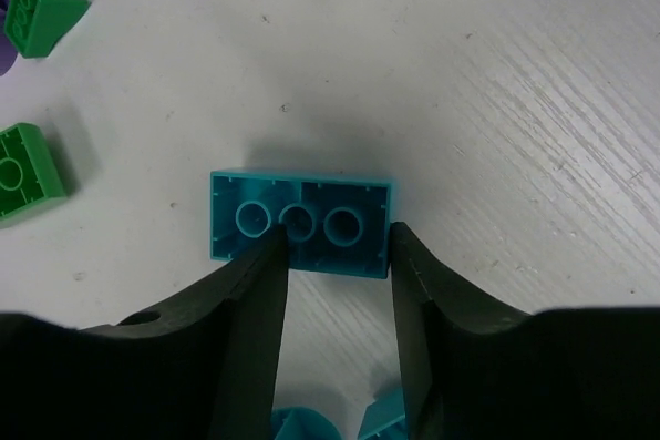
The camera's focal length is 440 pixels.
Input: To reach the small green lego at pixel column 45, row 10 from the image centre, should the gripper move away from or towards the image's left edge?
Output: towards
Input: If the gripper moved sideways into the green brick at pixel column 30, row 184, which side of the gripper, left or right, would lead into the contact, as the camera sees it?
Output: left
Input: If the robot must leave behind whichever item appears nearer the bottom of the photo, which of the green brick at pixel column 30, row 184 or the small green lego at pixel column 45, row 10 does it take?
Output: the small green lego
Input: If this image were rotated 180 degrees, which side of the gripper would the small green lego at pixel column 45, row 10 be on, right or left?
Output: right
